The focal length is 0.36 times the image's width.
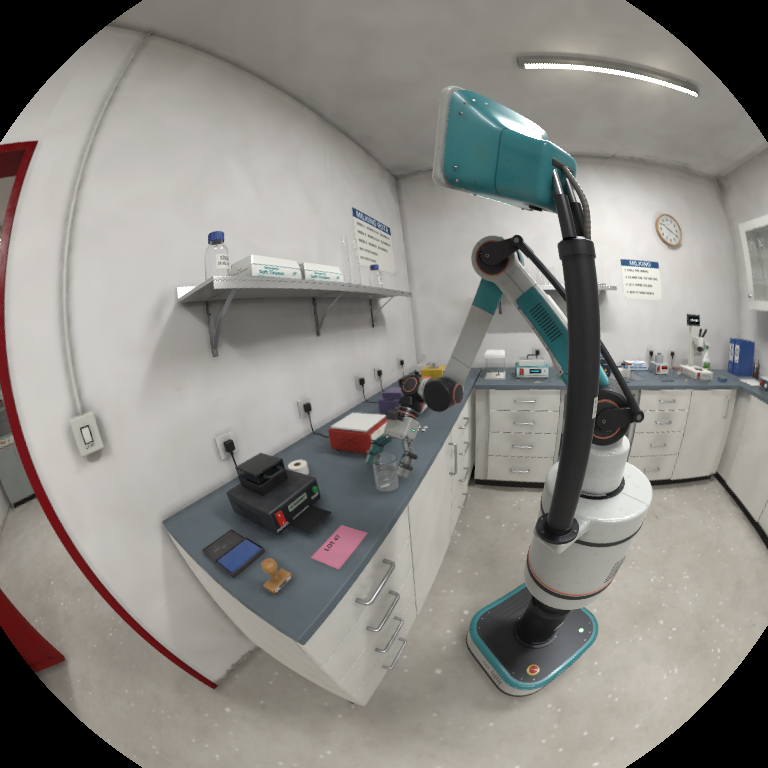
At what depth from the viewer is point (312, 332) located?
1.275 metres

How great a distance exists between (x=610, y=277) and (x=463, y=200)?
144.4 centimetres

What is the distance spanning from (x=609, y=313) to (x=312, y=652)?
267.4cm

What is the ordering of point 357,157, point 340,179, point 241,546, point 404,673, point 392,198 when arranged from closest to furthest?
1. point 241,546
2. point 404,673
3. point 340,179
4. point 357,157
5. point 392,198

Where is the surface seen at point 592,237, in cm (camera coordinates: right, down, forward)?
(173.9, -122.2, 157.7)

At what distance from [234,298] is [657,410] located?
2.513 metres

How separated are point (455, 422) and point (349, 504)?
28.58 inches

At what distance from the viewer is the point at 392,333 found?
2095 millimetres

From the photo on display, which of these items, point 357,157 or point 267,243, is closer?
point 267,243

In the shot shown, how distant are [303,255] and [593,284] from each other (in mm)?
1231

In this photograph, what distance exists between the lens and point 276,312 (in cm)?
106.3

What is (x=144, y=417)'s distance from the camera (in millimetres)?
576

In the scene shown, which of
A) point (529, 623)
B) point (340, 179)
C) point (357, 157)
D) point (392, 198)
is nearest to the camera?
point (529, 623)

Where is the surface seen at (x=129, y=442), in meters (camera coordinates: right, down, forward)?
(-0.723, 0.166, 0.525)

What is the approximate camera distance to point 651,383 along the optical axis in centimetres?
122.5

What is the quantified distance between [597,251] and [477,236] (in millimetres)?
1076

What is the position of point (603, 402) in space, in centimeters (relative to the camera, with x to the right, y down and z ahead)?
(43.0, 3.6, 41.4)

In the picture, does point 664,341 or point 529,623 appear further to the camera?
point 664,341

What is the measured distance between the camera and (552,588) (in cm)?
45.4

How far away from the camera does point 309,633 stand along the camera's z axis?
1.066ft

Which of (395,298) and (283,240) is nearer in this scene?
(283,240)

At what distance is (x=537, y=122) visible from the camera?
109.3cm

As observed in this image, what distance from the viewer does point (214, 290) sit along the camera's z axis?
25.76 inches
